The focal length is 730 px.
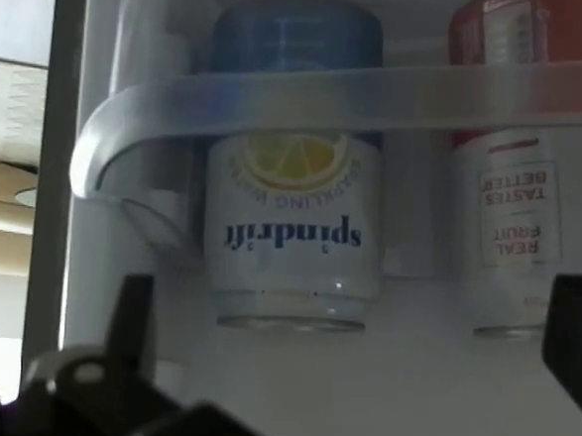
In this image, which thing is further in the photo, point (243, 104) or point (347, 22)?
point (347, 22)

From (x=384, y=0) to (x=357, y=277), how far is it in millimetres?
98

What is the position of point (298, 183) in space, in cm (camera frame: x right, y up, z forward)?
(0.2, 1.2, 24.8)

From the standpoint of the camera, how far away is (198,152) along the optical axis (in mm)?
257

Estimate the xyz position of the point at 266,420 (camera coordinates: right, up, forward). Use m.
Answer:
(-0.010, -0.075, 0.269)

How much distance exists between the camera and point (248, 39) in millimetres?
246

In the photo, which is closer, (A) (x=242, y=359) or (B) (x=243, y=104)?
(B) (x=243, y=104)

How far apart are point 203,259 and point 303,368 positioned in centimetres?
5.6

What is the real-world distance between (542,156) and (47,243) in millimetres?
173

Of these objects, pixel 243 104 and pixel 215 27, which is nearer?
pixel 243 104

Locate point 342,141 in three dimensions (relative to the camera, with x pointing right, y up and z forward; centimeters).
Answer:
(1.7, 2.6, 25.3)

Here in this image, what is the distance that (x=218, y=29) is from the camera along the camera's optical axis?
249 millimetres

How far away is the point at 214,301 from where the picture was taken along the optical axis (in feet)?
0.834

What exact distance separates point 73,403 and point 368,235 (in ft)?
0.534

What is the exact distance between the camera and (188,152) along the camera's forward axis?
0.251 metres

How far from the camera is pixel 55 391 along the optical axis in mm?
108

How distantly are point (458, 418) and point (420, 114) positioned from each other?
4.79 inches

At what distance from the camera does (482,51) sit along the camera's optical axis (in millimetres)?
256

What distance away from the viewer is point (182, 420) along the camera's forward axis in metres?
0.095

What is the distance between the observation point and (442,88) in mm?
209

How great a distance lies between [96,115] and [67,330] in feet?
0.229
